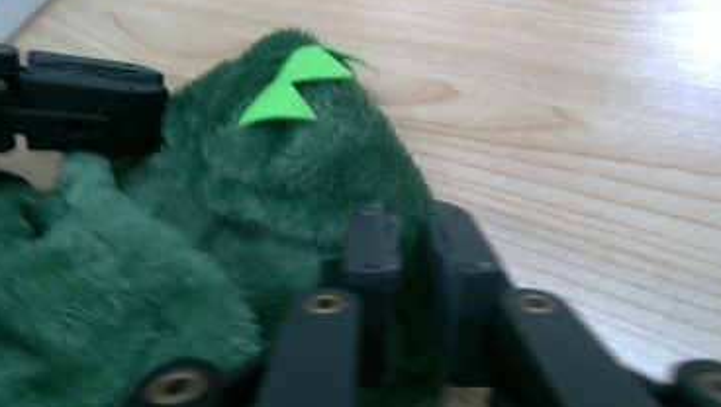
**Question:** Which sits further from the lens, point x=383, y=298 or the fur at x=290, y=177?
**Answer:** the fur at x=290, y=177

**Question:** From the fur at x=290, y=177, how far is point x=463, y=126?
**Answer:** 6.1 cm

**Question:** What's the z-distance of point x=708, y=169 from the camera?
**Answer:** 10.5 cm

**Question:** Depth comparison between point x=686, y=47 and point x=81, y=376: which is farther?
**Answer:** point x=686, y=47

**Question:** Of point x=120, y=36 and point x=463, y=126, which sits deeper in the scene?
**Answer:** point x=120, y=36

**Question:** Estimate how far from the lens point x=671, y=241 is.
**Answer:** 9.9 cm

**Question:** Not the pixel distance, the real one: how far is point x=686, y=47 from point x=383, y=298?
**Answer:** 12.2 cm

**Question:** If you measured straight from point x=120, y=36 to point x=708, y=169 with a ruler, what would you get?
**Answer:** 23.9 cm

